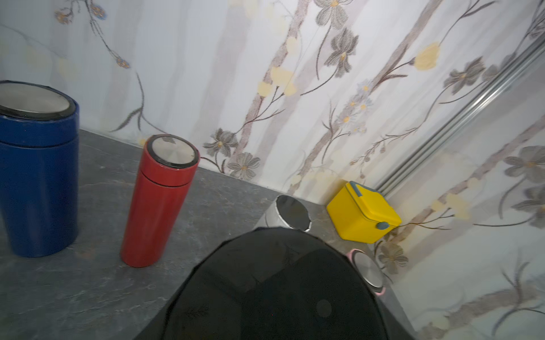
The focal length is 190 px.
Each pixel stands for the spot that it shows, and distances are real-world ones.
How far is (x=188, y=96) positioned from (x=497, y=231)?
922 millimetres

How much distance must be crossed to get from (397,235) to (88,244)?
0.91 meters

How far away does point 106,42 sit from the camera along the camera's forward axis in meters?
0.38

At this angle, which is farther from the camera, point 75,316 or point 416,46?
point 416,46

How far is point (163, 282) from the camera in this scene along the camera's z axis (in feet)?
1.05

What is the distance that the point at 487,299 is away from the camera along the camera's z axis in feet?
1.72

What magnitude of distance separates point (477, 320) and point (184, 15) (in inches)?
40.52

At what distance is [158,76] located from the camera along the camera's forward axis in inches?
17.35

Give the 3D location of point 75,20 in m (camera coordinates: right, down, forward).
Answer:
(-0.376, -0.257, 0.354)

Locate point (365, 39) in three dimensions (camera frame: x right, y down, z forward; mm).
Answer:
(227, -311, 492)

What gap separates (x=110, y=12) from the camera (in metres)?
0.36

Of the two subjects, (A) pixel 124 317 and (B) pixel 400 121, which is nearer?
(A) pixel 124 317

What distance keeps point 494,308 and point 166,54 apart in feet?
3.35

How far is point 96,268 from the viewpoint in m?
0.28

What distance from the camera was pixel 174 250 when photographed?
363 mm

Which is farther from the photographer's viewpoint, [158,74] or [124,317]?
[158,74]

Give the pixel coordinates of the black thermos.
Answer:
[277, 289]

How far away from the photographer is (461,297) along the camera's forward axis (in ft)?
1.86
